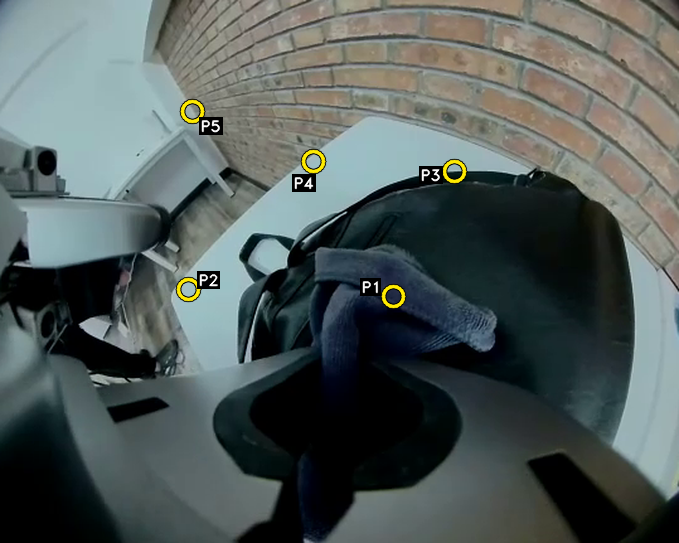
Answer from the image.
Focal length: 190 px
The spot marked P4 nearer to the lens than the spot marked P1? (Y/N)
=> N
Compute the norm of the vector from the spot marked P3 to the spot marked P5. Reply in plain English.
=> Straight-line distance, the spot marked P3 to the spot marked P5: 216.4 centimeters.
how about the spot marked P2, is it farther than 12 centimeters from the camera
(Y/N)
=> Y
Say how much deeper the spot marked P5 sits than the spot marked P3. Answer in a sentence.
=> The range offset of the spot marked P5 beyond the spot marked P3 is 86.4 centimeters.
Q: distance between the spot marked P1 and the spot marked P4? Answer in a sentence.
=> Going straight from the spot marked P1 to the spot marked P4 covers 34.7 centimeters.
